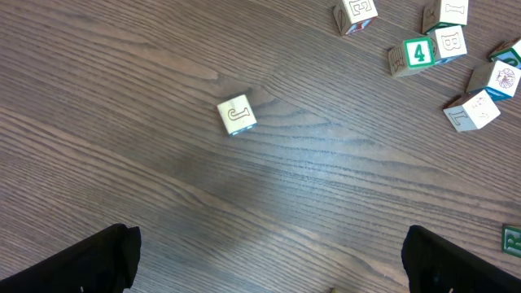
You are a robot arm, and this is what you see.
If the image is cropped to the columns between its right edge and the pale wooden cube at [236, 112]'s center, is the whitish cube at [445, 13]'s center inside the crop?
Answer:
Yes.
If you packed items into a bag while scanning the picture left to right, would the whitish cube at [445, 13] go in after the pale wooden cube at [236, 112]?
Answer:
Yes.
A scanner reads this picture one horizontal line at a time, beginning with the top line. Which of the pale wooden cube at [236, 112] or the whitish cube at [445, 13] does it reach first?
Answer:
The whitish cube.
